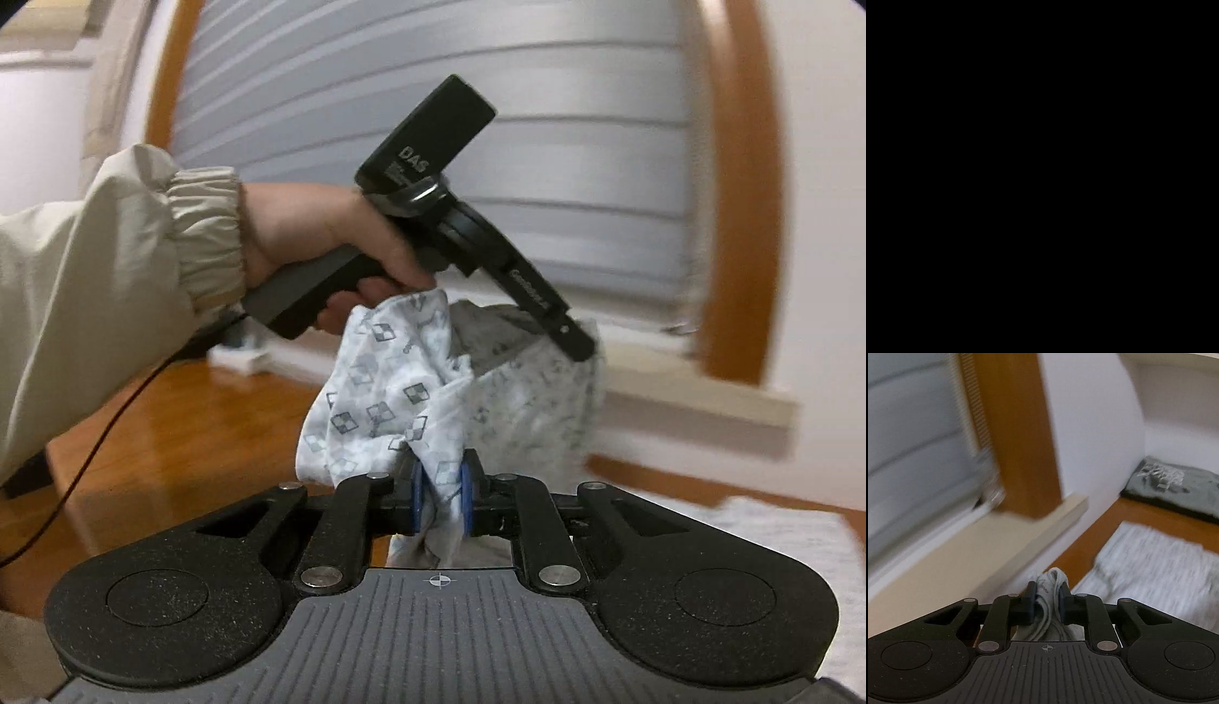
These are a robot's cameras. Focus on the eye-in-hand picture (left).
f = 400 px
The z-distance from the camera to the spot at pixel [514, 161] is 469mm.
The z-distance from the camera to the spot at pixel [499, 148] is 474mm.
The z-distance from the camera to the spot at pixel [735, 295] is 312mm.
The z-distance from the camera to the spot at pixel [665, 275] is 408mm.
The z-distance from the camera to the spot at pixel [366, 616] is 48mm.
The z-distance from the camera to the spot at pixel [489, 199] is 498mm.
